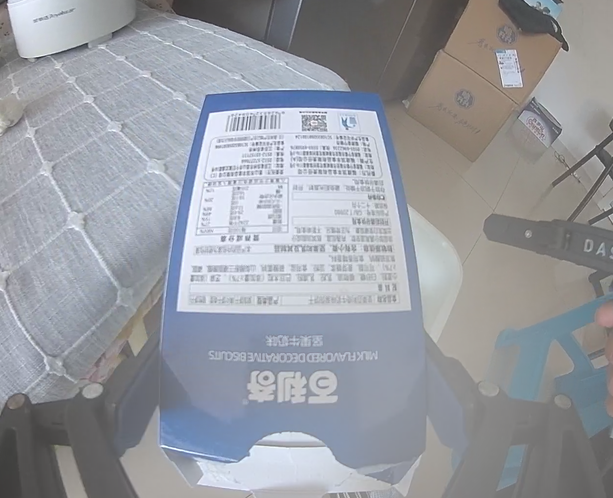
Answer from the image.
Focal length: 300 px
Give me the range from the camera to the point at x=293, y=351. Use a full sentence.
From the lens, the point at x=293, y=351 is about 8.9 centimetres away.

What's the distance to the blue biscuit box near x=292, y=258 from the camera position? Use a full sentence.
The image puts the blue biscuit box near x=292, y=258 at a depth of 10.1 centimetres.

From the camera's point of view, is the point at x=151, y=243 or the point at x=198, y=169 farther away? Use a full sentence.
Seen from the camera, of the point at x=198, y=169 and the point at x=151, y=243 the further one is the point at x=151, y=243.

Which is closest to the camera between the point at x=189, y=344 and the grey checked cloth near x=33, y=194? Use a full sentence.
Looking at the point at x=189, y=344 and the grey checked cloth near x=33, y=194, the camera sits closer to the point at x=189, y=344.

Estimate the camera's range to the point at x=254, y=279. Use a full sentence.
The camera's distance to the point at x=254, y=279 comes out to 9.7 centimetres.

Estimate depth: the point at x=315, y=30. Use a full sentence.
The point at x=315, y=30 sits 46.4 centimetres from the camera.

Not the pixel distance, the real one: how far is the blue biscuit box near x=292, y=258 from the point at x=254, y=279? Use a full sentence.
The straight-line distance between the blue biscuit box near x=292, y=258 and the point at x=254, y=279 is 1.4 centimetres.

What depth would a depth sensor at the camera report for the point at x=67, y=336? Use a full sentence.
From the lens, the point at x=67, y=336 is about 13.3 centimetres away.

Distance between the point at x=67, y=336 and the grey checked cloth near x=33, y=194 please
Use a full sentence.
The vector from the point at x=67, y=336 to the grey checked cloth near x=33, y=194 has a length of 11.4 centimetres.

